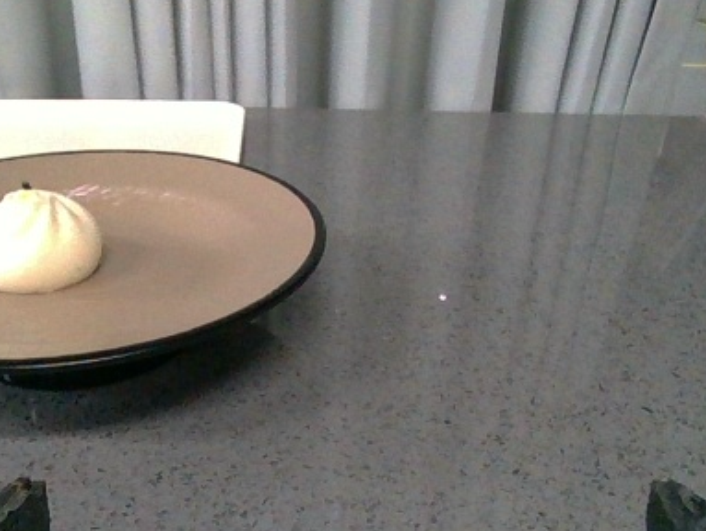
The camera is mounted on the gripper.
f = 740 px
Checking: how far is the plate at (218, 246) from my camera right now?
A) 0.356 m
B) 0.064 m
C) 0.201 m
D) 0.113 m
A)
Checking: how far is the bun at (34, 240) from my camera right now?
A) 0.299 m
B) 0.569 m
A)
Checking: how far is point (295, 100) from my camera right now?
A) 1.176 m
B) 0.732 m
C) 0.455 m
B)
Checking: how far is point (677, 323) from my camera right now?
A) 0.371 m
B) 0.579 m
A)
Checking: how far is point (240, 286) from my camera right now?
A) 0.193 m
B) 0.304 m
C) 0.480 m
B)
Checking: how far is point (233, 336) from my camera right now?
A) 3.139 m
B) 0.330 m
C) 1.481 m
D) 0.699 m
B)
